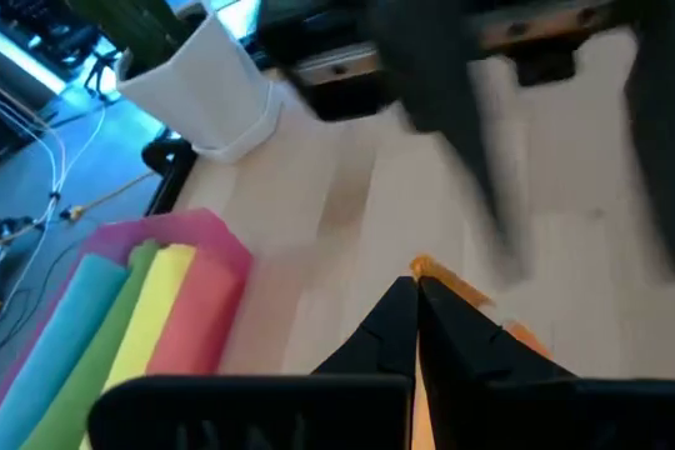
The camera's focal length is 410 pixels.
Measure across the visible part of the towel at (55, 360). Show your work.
Actual span ~ 3.4 cm
Edges: (34, 349), (70, 369)
Span in the image = sqrt((70 - 34)**2 + (369 - 349)**2) = 41 px
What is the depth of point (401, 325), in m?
0.07
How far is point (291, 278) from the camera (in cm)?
36.2
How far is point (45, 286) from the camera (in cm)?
233.4
